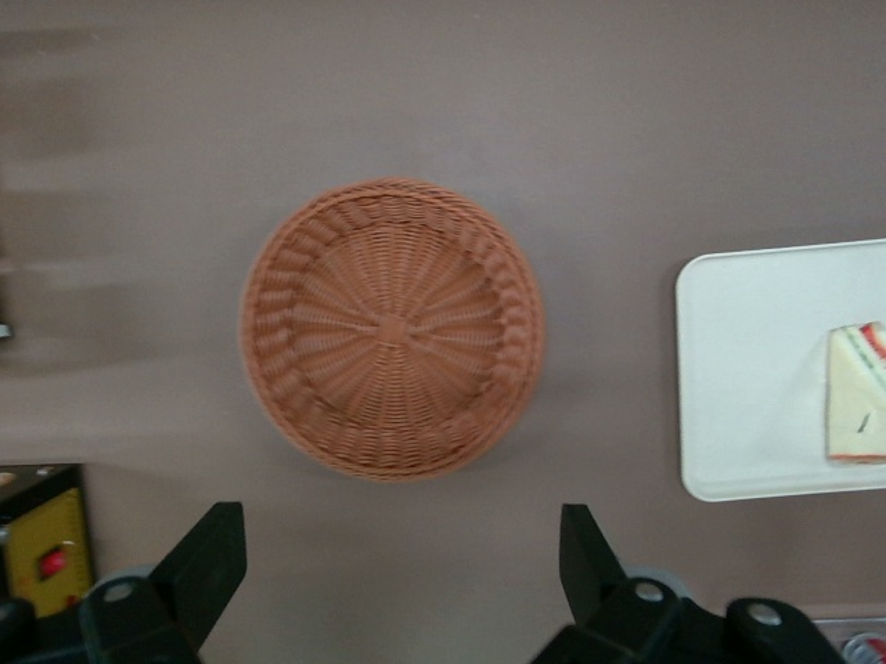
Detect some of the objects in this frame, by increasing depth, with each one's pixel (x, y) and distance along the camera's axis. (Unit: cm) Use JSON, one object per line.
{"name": "yellow black box", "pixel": [46, 562], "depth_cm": 53.7}
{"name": "brown wicker basket", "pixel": [392, 329], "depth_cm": 55.7}
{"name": "white rectangular tray", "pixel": [753, 328], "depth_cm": 56.1}

